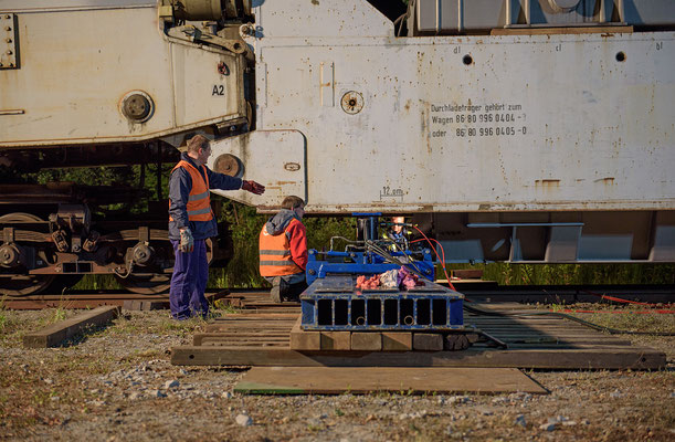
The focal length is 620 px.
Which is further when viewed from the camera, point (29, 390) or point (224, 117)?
point (224, 117)

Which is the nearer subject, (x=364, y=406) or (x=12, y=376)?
(x=364, y=406)

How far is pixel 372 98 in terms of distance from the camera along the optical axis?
689 centimetres

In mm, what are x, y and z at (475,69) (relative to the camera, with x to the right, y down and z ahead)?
(1514, -1665, 6824)

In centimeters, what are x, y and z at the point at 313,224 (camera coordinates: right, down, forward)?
(-46, 7, 1175)

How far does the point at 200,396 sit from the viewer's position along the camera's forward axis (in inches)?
148

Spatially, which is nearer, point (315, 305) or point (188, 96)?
point (315, 305)

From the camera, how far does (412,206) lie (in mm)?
6887

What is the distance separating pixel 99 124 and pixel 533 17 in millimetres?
4956

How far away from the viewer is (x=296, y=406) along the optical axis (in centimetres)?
355

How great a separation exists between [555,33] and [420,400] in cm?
484

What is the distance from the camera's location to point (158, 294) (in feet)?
25.5

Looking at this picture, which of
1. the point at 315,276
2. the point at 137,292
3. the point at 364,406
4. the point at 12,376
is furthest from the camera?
the point at 137,292

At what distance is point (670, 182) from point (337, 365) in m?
4.69

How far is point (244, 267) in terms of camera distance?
10.0 meters

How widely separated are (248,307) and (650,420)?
4.30 metres

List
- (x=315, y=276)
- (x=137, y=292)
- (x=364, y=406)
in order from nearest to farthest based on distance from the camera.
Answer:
1. (x=364, y=406)
2. (x=315, y=276)
3. (x=137, y=292)

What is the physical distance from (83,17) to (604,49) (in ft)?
18.9

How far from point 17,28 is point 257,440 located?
6.10 meters

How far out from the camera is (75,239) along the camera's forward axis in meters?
7.46

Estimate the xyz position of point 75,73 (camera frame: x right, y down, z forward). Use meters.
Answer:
(-2.93, -1.65, 6.97)

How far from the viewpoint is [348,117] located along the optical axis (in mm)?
6906

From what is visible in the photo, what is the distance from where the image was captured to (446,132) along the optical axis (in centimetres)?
685
